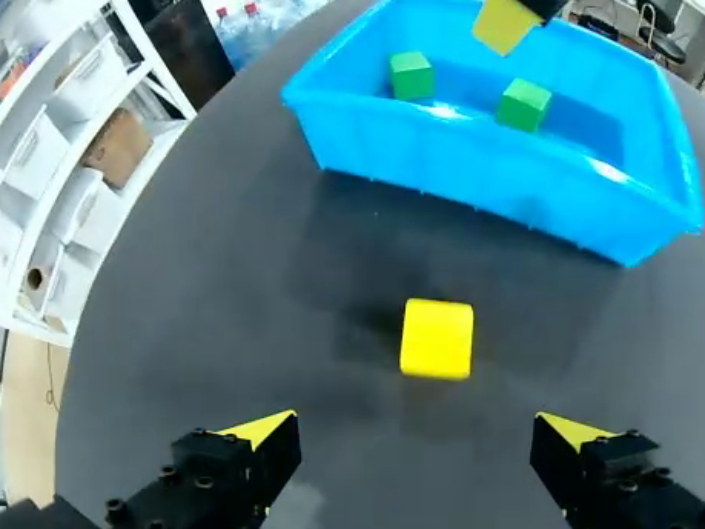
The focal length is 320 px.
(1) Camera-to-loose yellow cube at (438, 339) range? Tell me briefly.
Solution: 5.2 in, roughly.
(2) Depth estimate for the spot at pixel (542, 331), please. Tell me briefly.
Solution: Approximately 6.0 in.
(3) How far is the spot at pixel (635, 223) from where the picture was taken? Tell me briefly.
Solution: It's 4.5 in away.
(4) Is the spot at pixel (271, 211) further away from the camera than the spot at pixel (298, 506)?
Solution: yes
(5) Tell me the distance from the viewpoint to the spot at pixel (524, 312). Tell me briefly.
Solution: 6.2 in or so.
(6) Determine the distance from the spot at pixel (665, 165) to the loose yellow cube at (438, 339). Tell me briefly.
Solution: Best guess: 6.8 in.
